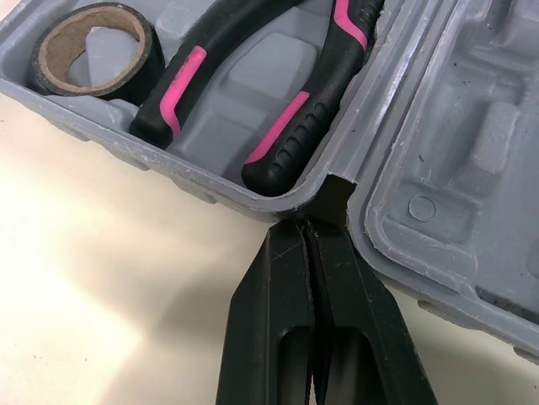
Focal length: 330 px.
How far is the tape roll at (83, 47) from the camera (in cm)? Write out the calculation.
Real size: about 4.1 cm
Edges: (36, 42), (163, 58)
Size in pixels = sqrt((163 - 36)^2 + (58 - 42)^2) = 128 px
Depth = focal length * real size / size in pixels = 330 * 4.1 / 128 = 10.6 cm
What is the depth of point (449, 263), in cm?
7.8
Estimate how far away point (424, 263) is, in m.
0.075
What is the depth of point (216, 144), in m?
0.103
